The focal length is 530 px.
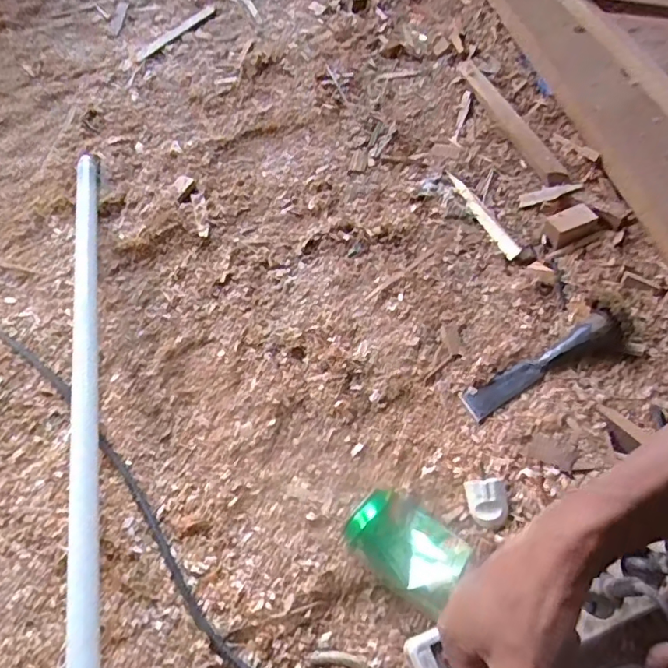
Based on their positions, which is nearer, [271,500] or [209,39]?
[271,500]

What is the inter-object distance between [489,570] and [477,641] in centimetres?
3.8

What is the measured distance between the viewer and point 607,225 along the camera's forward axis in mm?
641

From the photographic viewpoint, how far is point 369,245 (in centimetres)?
66.6

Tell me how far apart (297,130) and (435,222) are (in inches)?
11.07

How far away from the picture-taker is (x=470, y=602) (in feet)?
0.991

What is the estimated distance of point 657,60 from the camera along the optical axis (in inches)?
28.87

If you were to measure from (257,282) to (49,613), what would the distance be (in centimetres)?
39.7

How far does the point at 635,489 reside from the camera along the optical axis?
11.31 inches

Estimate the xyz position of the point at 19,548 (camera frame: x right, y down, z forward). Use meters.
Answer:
(-0.296, 0.202, 0.496)

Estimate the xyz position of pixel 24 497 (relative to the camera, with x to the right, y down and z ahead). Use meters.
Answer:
(-0.306, 0.162, 0.520)

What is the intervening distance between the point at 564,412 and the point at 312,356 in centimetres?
26.9

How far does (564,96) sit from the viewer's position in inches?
29.08

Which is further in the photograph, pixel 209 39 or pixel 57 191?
pixel 209 39

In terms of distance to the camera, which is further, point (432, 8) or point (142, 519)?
point (432, 8)

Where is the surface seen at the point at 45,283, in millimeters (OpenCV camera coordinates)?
(-366, -65, 669)

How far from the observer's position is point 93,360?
0.583 meters

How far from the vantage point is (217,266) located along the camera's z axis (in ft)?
2.185

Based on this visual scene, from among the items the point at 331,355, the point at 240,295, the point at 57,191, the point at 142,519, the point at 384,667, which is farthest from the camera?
the point at 57,191

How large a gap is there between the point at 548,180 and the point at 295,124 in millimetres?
381

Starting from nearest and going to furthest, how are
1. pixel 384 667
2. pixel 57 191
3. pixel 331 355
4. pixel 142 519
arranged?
pixel 384 667 < pixel 142 519 < pixel 331 355 < pixel 57 191

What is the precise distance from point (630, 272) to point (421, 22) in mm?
614

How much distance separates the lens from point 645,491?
0.935 ft
